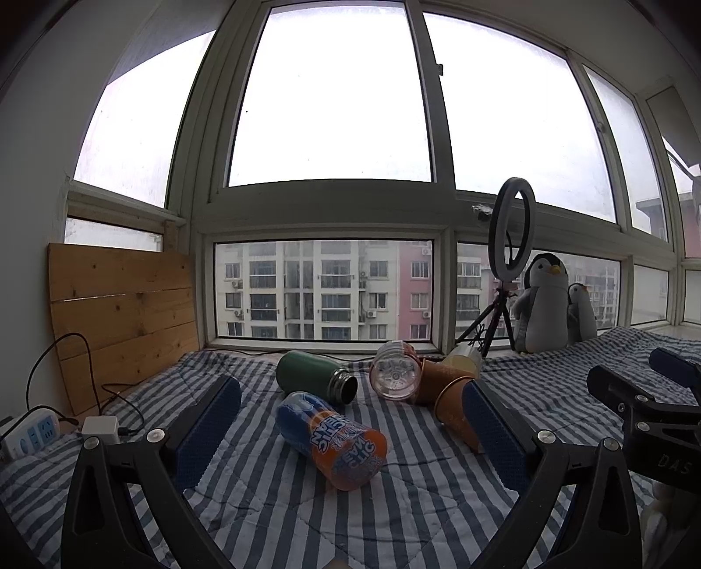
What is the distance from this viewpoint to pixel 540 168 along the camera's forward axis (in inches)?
27.02

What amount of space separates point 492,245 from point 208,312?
762 mm

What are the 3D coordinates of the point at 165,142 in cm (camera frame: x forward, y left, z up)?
(54.3, 53.8, 45.1)

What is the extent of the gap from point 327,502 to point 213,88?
1080mm

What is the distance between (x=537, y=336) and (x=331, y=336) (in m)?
0.582

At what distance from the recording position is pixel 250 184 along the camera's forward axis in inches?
25.90

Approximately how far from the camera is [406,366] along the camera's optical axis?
1.332 ft

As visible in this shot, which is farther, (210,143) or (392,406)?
(210,143)

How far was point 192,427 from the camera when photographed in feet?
0.226

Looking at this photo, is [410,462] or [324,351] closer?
[410,462]

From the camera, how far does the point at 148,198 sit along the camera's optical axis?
1.730ft

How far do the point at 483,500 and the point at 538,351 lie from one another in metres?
0.579

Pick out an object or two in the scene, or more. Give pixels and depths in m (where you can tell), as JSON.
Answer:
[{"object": "wooden board", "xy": [123, 324], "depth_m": 0.386}, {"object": "power strip", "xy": [31, 433]}]

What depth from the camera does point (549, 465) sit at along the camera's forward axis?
4.8 centimetres

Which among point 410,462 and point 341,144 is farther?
point 341,144

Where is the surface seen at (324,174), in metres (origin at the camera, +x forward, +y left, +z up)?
(0.679, 0.074, 0.339)

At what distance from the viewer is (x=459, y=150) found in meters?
0.683

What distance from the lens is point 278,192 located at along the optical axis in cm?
66.0
